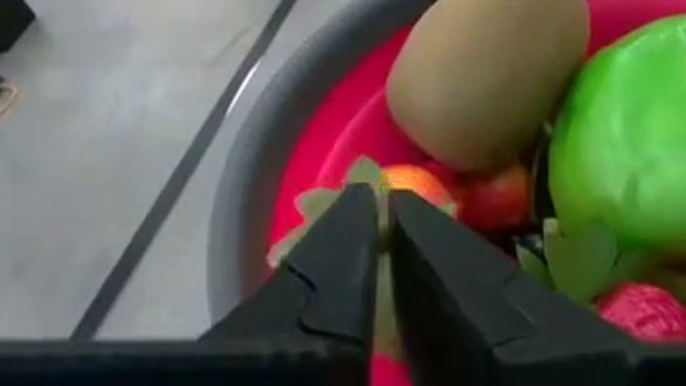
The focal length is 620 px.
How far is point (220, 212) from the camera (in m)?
0.165
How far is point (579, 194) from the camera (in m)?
0.157
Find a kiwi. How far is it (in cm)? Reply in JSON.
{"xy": [496, 47], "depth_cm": 17.8}
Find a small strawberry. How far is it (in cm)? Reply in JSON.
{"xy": [637, 308], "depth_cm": 13.2}
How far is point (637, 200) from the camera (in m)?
0.145
